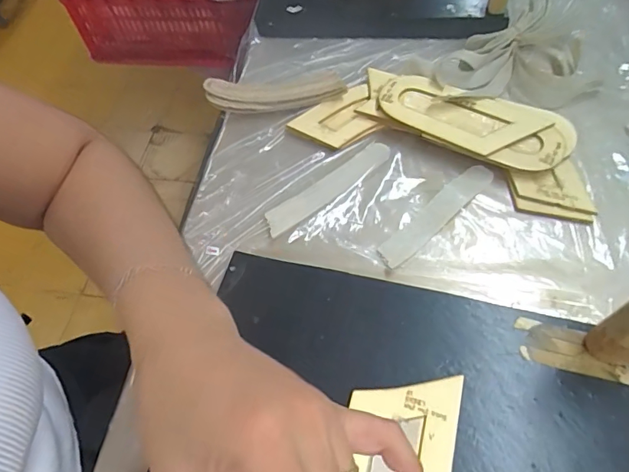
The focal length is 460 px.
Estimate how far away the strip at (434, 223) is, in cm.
41.5
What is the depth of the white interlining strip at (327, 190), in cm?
44.1
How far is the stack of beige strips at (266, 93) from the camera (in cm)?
49.4
